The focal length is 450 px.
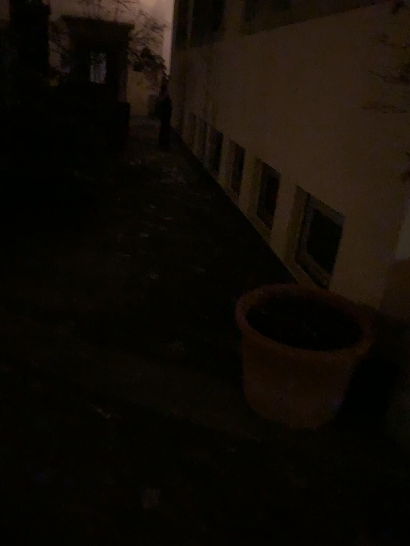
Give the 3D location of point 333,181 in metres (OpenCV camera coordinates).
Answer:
(0.75, -0.50, 2.63)

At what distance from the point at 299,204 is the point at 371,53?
50.8 inches

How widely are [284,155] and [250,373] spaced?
1.95 metres

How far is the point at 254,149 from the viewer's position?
4.07 m

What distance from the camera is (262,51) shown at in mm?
4117

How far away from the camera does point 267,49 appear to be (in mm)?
4020

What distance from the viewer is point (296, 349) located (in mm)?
1749

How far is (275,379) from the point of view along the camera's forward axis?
71.4 inches

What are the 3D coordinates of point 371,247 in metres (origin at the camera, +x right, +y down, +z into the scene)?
(0.80, -0.09, 2.16)

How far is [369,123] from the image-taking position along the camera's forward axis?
223 centimetres

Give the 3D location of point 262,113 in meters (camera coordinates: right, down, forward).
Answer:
(0.51, -1.34, 3.94)

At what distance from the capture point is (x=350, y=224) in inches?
94.6

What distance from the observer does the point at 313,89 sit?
2.90 meters

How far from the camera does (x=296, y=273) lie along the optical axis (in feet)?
10.8
